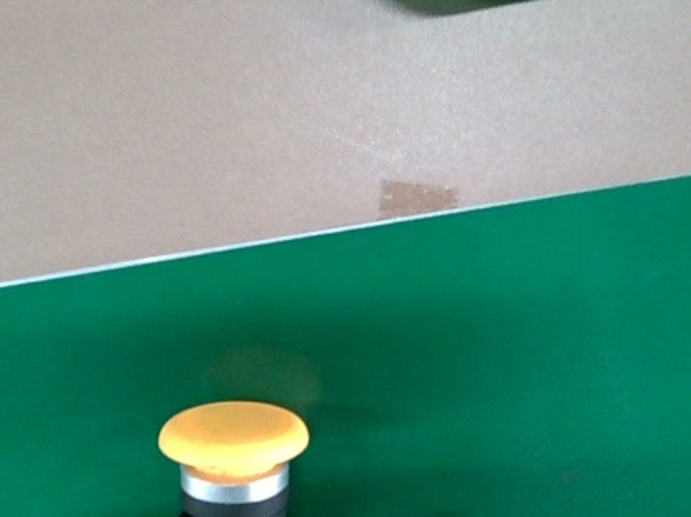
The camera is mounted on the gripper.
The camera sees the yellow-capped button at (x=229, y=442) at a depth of 16.4 cm.
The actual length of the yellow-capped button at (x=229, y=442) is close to 3.8 cm.
